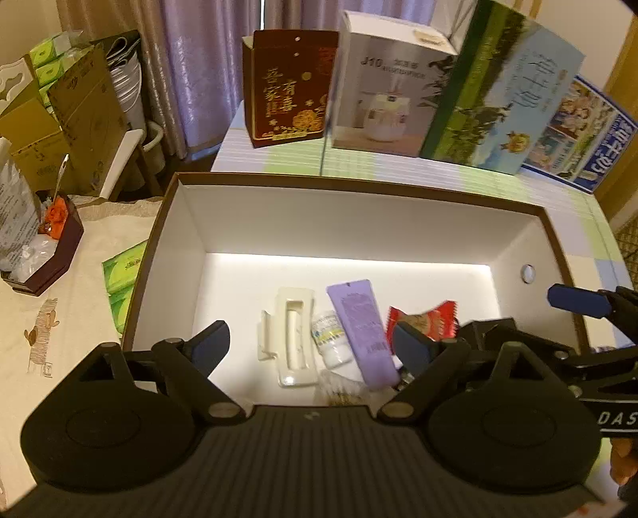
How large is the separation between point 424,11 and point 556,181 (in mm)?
942

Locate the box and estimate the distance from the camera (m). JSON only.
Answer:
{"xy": [359, 222], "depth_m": 0.251}

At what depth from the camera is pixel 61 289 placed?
0.524 meters

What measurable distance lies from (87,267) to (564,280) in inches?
33.14

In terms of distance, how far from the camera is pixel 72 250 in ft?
1.883

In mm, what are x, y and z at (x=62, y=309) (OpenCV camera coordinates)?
(-579, 130, 500)

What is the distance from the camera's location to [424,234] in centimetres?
26.4

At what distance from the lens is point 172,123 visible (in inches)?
48.57

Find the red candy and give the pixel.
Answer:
[424, 325]

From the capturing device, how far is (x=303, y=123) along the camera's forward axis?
1.241 ft

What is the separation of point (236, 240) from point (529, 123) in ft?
1.450

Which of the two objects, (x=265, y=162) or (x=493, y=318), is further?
(x=265, y=162)

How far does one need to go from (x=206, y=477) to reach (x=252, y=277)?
0.254m

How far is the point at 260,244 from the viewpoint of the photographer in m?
0.284

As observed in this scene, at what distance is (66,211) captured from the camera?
1.875ft

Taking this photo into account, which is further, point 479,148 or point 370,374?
point 479,148

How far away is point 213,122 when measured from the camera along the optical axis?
1.346 metres

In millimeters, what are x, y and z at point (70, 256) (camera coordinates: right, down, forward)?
(-604, 8, 565)

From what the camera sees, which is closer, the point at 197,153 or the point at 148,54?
the point at 148,54
